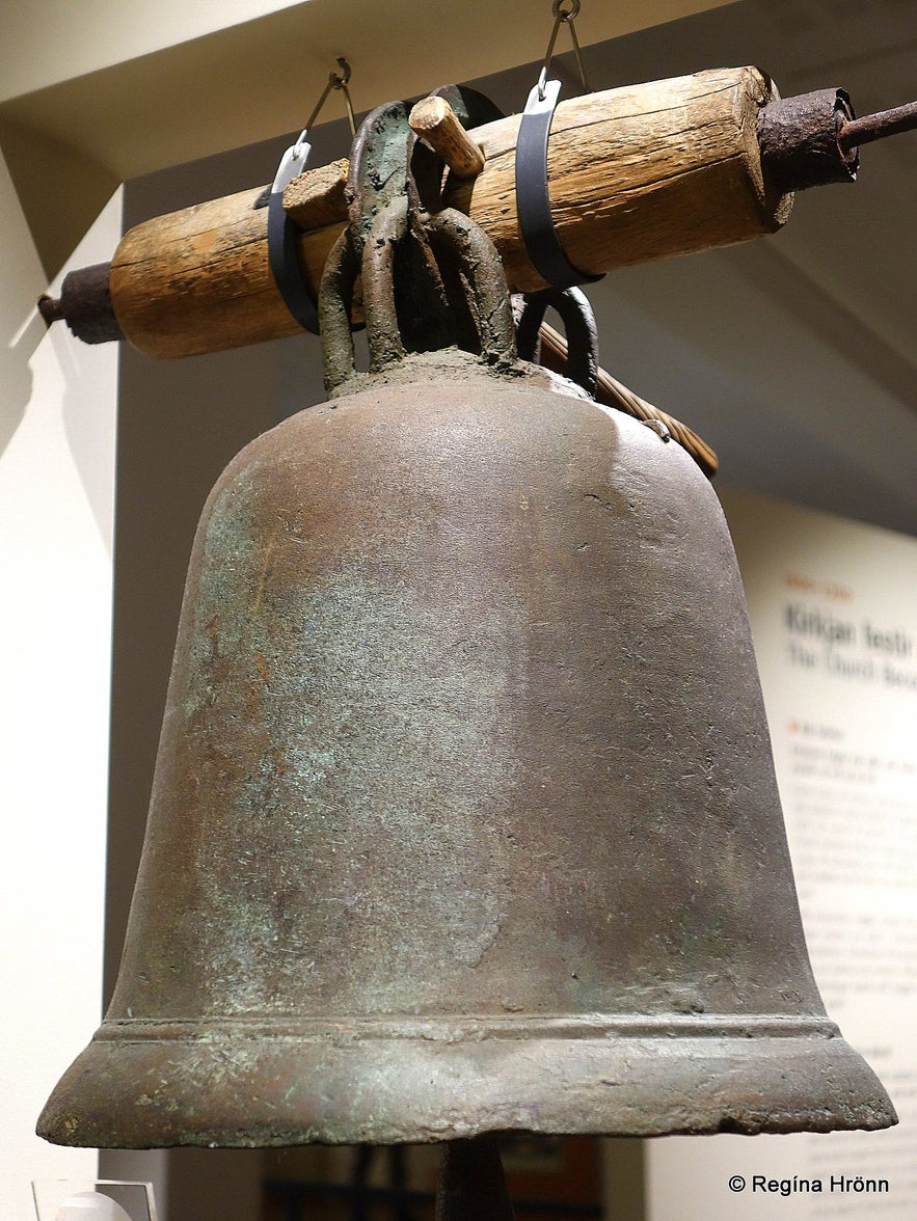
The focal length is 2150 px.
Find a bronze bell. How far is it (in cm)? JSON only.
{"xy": [464, 786], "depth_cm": 89.5}
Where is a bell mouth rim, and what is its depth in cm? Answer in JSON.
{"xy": [459, 1091], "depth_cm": 83.7}
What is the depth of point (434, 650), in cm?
91.7
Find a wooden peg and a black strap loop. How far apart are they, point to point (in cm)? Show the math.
Wooden peg: at (447, 136), depth: about 103.4 cm
Black strap loop: at (537, 191), depth: about 104.0 cm
Offset in the image plane: about 5.0 cm
Depth offset = 104.0 - 103.4 = 0.6 cm
Total distance = sqrt(offset in the image plane^2 + depth offset^2) = sqrt(5.0^2 + 0.6^2) = 5.0 cm
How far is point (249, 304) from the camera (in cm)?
116.3
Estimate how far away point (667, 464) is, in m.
1.000
